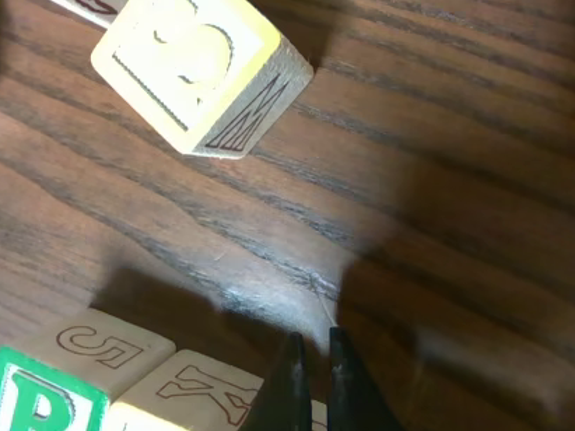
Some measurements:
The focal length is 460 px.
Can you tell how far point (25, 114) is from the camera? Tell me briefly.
The depth of point (25, 114) is 13.3 centimetres.

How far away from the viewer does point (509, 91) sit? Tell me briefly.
Seen from the camera, point (509, 91) lies at a depth of 10.0 centimetres.

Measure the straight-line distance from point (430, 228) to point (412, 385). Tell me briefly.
Point (430, 228) and point (412, 385) are 3.9 centimetres apart.

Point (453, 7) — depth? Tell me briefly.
The z-distance from the camera to point (453, 7) is 10.2 centimetres.

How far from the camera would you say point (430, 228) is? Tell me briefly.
The range from the camera to point (430, 228) is 10.7 centimetres.

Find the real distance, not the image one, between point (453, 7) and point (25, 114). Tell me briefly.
The 3D distance between point (453, 7) and point (25, 114) comes to 11.9 centimetres.

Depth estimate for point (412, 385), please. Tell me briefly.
Relative to the camera, point (412, 385) sits at a depth of 11.0 centimetres.

